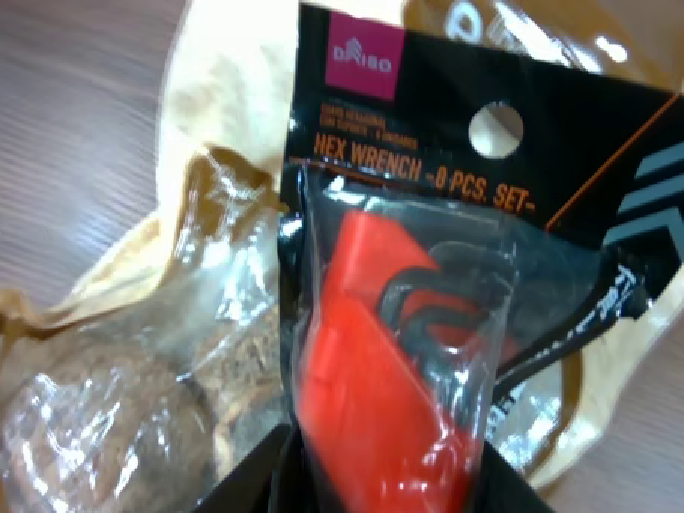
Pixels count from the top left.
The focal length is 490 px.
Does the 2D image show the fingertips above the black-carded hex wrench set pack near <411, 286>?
No

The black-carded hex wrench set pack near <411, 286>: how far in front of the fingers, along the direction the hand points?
About 0.8 cm

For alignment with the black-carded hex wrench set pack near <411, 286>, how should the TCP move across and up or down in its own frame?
0.7 cm right; 3.1 cm up

